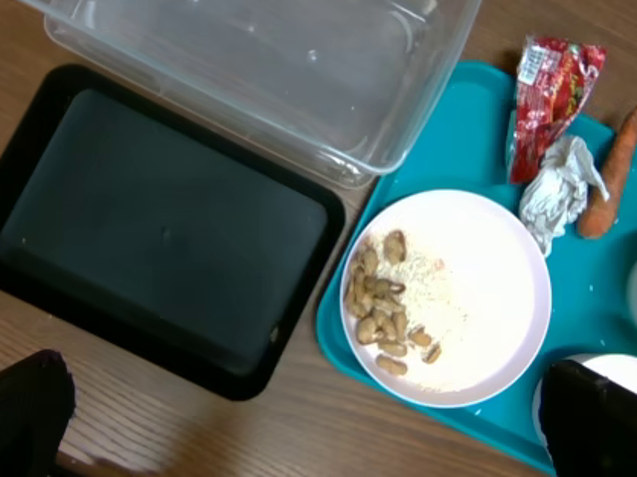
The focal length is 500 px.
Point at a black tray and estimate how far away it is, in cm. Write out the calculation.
Pixel: (142, 226)
Edges: (2, 157), (301, 307)
Span in the image = sqrt((301 - 2)**2 + (307 - 157)**2) = 335 px
Physical span ~ 28.2 cm
Depth = focal length * physical span / span in the image = 500 * 28.2 / 335 = 42.1 cm
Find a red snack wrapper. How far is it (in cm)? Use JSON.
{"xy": [561, 64], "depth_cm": 42.6}
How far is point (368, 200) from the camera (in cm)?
44.6
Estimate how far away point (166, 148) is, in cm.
43.4
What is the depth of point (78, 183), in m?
0.427
